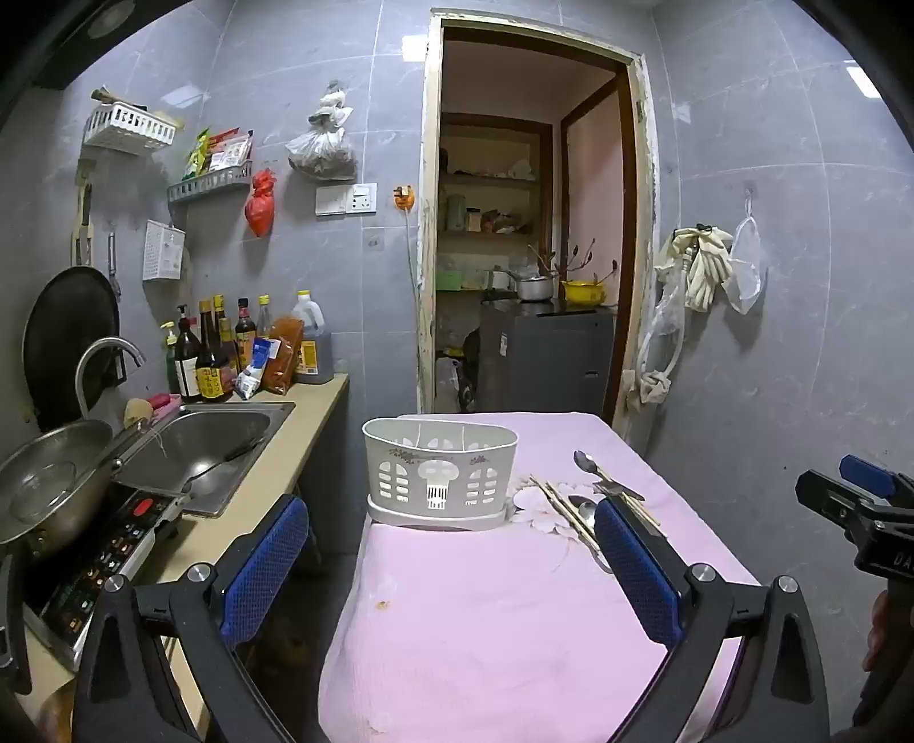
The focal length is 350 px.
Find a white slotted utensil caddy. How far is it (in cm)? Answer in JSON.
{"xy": [433, 473], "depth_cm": 40.5}
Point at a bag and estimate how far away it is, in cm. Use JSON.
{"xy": [261, 207], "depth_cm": 73.7}
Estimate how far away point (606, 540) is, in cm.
9.5
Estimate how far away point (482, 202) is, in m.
2.070
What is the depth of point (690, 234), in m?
0.769
